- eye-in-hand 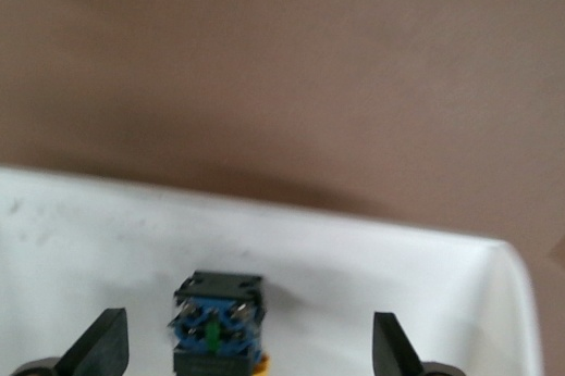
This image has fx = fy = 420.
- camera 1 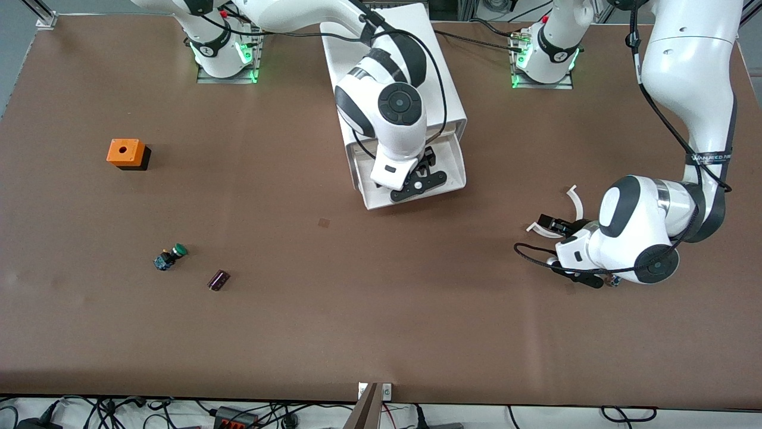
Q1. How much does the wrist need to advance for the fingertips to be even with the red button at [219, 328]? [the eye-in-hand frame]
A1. 0.5 in

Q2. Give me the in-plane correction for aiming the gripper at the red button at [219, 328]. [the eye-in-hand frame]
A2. Left 0.6 in, down 0.4 in

